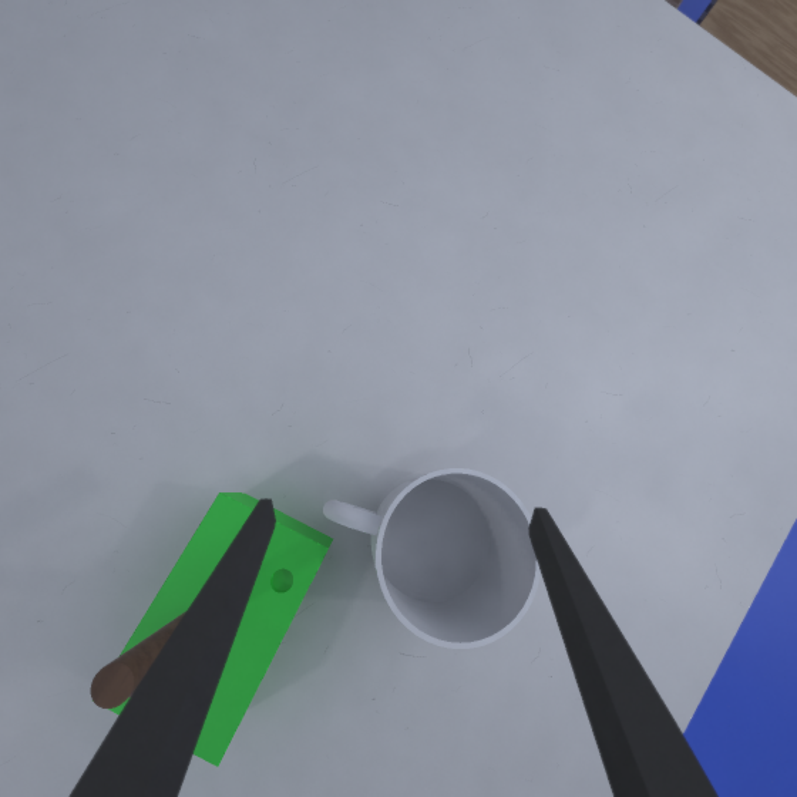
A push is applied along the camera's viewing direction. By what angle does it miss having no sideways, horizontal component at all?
16 deg

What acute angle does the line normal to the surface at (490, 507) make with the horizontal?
1 deg

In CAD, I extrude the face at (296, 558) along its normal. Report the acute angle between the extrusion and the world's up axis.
0 deg

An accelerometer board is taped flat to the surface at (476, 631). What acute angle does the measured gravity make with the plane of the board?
0 deg

